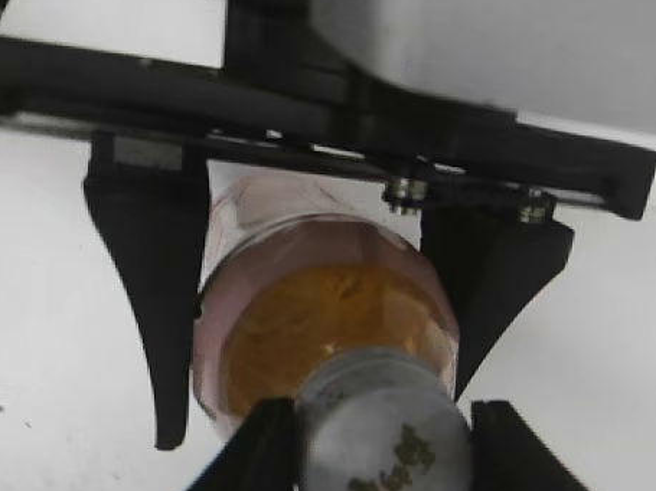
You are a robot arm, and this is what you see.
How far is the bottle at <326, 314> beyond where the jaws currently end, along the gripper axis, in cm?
Looks like 2.3 cm.
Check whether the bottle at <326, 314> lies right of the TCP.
No
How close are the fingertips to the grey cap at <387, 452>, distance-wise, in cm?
The gap is 1.6 cm.
